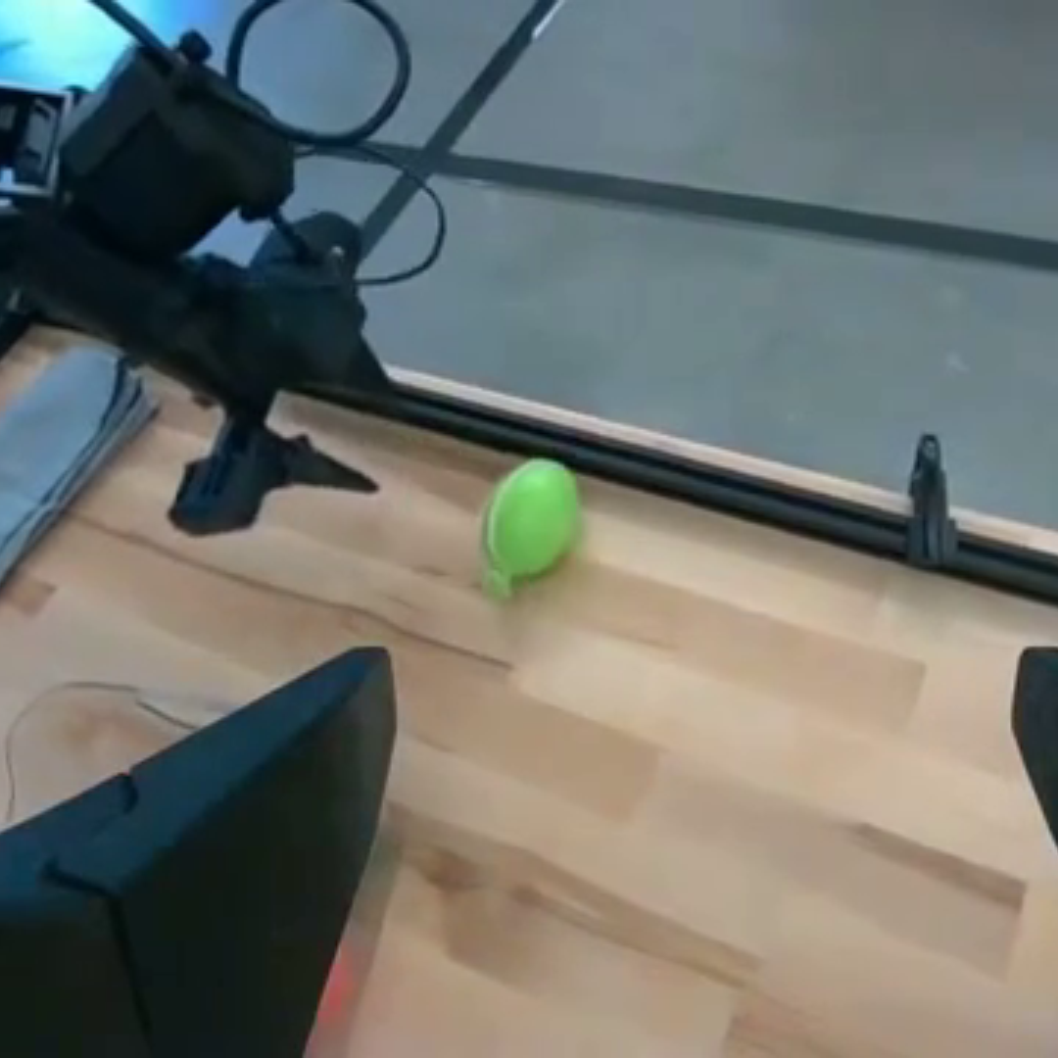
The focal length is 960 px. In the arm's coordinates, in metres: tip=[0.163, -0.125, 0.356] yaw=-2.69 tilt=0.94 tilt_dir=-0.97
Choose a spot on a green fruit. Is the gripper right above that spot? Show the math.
Green fruit: at (533, 515)
Going straight down, the gripper lands at: (835, 1016)
Offset right in the picture ≈ -0.139 m
Offset up in the picture ≈ 0.247 m
Picture right, in the arm's axes = (cos(yaw), sin(yaw)) = (cos(-2.69), sin(-2.69)) = (-0.900, -0.436)
Picture up, in the arm's axes = (-sin(yaw), cos(yaw)) = (0.436, -0.900)
Move = offset right × picture right + offset up × picture up = -0.139 × (-0.900, -0.436) + 0.247 × (0.436, -0.900) = (0.233, -0.162) m
New position = tip + move = (0.163, -0.125) + (0.233, -0.162) = (0.396, -0.287) m
Length of the move = √(0.233² + (-0.162)²) = 0.284 m
Lined up (within 0.02 m)? 0.284 ≥ 0.02, so no
